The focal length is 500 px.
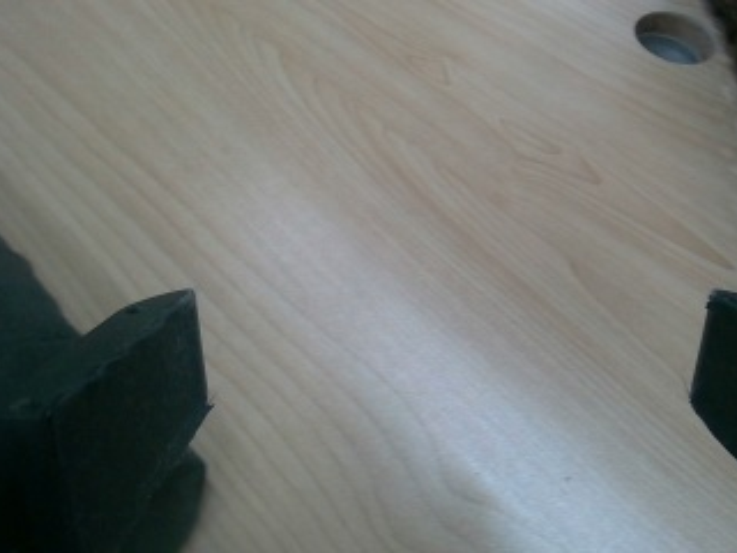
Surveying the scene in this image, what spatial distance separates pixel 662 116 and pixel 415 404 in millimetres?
211

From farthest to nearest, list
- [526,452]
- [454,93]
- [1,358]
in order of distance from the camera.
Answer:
1. [454,93]
2. [526,452]
3. [1,358]

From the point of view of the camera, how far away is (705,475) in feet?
0.58

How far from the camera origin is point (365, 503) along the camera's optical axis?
17.8 centimetres

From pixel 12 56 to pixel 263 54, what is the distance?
140 mm

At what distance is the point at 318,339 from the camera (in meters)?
0.21

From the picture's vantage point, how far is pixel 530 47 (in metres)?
0.29

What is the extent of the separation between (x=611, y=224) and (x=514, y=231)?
4.7 cm

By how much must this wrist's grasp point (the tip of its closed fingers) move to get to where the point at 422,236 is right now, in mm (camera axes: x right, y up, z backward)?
(9, 25, -119)

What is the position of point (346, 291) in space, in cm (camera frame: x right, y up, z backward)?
(-0.9, -0.6, -21.8)

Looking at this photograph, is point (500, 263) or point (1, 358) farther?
point (500, 263)

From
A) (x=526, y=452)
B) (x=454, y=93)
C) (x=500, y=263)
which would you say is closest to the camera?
(x=526, y=452)

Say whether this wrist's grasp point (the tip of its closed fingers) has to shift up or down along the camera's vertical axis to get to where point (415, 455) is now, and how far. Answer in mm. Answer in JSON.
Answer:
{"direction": "down", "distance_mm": 60}

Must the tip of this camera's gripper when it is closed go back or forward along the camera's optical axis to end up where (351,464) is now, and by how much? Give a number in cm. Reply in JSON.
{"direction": "forward", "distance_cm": 7.3}

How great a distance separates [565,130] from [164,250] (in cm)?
20.9

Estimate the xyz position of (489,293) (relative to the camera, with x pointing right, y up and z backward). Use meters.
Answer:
(0.053, -0.007, -0.215)

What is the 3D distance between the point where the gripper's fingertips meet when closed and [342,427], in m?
0.10

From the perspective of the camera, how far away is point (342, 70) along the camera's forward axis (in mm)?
285

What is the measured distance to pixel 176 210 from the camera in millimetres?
240

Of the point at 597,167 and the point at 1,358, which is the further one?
the point at 597,167

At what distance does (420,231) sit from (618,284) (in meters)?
0.09

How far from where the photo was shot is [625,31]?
0.30 m

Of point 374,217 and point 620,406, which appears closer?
point 620,406

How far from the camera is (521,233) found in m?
0.23

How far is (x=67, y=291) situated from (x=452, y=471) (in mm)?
176

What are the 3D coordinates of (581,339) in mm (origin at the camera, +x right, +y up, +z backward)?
(89, -26, -204)

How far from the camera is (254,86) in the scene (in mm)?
280
